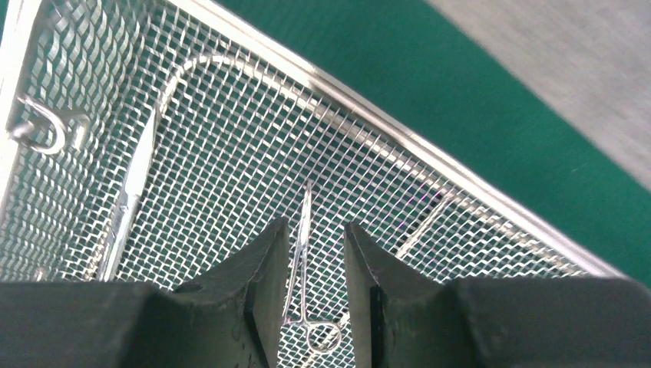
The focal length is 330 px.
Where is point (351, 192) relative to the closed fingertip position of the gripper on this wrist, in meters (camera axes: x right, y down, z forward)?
(0.019, -0.016, 0.034)

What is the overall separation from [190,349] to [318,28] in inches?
5.87

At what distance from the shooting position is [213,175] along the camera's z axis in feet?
0.594

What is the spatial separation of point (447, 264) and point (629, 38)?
144 millimetres

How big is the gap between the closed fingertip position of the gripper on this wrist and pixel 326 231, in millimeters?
46

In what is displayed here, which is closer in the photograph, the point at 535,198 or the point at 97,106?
the point at 97,106

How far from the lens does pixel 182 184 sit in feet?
0.601

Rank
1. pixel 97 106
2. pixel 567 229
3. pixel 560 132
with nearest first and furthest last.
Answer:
pixel 97 106, pixel 560 132, pixel 567 229

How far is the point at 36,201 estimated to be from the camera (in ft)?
0.472

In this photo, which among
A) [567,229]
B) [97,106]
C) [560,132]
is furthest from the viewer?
[567,229]

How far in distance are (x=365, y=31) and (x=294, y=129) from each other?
58 millimetres

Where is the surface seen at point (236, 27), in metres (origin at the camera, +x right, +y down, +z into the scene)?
(-0.025, -0.046, 0.095)

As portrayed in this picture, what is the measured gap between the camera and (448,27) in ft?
0.513

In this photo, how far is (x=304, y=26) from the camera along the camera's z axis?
0.157 metres

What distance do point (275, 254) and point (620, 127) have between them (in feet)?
0.632

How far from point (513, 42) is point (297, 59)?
0.121 metres

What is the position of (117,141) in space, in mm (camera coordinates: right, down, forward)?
(-108, -25, 174)

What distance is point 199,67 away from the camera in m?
0.161

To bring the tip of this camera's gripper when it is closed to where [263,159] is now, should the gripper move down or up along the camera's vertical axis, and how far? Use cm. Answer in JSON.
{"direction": "up", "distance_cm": 3.4}

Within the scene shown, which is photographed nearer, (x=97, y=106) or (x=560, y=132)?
(x=97, y=106)

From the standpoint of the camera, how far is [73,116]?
132 mm

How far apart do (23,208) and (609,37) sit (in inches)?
10.79

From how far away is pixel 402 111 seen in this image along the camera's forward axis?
0.171m

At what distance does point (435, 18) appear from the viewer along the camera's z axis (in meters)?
0.155

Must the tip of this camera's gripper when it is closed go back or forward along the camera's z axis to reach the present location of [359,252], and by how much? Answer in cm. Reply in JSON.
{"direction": "back", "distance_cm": 4.9}

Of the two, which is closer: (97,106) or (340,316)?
(97,106)

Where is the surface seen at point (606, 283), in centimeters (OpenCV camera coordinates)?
(3.0, 1.0, 3.5)
